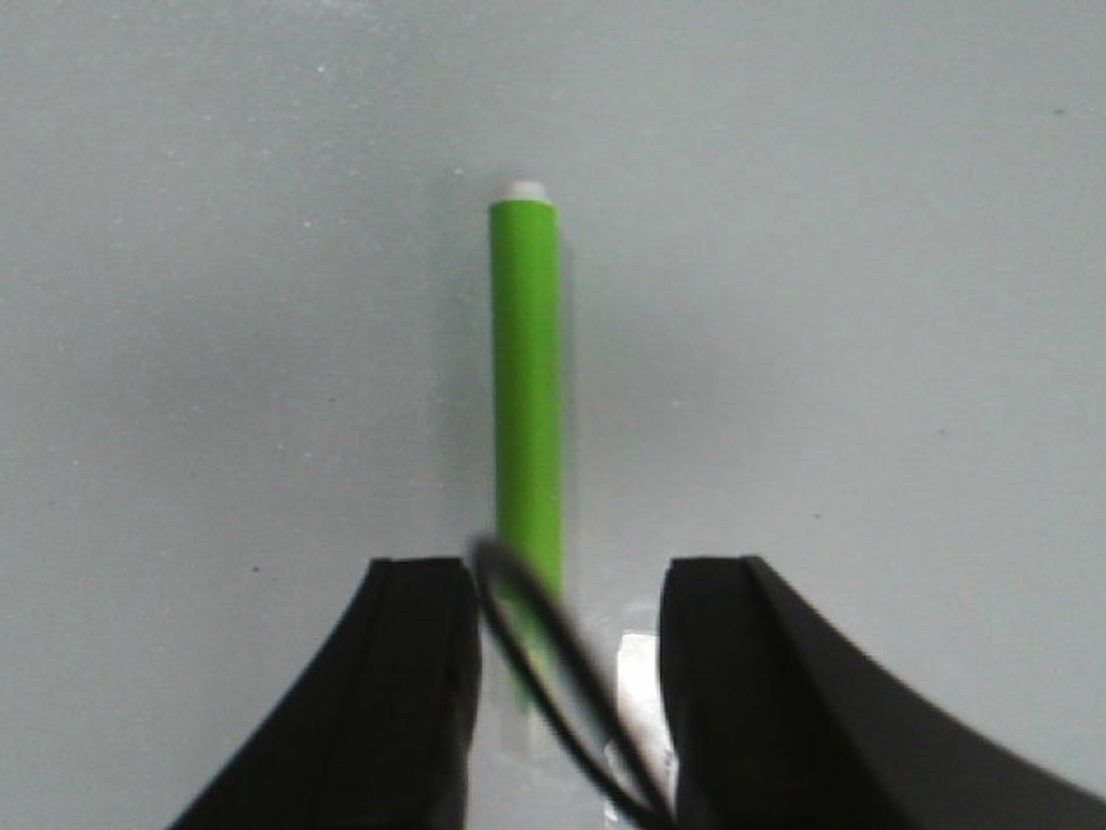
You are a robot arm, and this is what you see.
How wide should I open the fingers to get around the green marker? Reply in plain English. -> The width of the green marker is 1.6 cm.
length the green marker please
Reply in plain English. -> Measured end to end, the green marker is approximately 9.4 cm.
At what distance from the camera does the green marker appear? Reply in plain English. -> The green marker is at a depth of 20.0 cm.
